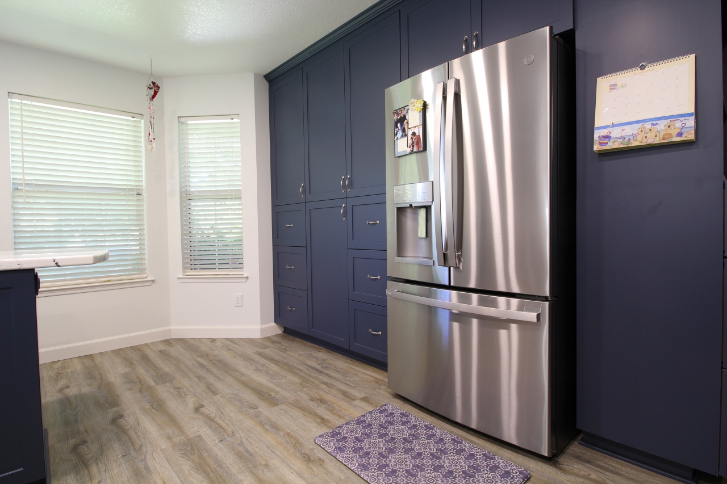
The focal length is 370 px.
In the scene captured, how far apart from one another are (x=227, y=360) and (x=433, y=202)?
2.04 m

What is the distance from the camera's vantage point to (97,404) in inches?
84.1

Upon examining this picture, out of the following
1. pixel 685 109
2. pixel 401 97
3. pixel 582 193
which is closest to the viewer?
pixel 685 109

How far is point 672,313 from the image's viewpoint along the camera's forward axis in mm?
1354

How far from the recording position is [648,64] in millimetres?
1379

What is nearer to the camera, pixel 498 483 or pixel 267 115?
pixel 498 483

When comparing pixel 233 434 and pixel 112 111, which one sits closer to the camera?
pixel 233 434

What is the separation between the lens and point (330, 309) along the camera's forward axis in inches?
115

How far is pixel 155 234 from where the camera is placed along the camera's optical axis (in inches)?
134

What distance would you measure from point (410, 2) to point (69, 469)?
2897 mm

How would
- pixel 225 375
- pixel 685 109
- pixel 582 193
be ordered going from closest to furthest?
1. pixel 685 109
2. pixel 582 193
3. pixel 225 375

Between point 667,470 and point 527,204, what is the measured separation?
1139 millimetres

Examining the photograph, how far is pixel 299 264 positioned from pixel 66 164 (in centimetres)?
203

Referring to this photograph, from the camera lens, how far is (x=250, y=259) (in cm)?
346

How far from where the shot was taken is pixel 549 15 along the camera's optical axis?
1.63 metres

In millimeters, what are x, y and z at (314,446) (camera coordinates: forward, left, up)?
(1658, 220, -917)

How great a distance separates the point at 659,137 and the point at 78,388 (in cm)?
333

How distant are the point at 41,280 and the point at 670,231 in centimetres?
395

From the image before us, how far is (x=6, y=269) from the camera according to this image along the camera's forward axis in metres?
1.26

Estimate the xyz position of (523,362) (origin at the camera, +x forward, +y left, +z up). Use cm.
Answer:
(150, -65, -49)

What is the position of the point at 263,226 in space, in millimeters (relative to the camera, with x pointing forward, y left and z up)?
(3508, 943, 145)

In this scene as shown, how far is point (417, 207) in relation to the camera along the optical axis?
1924 mm
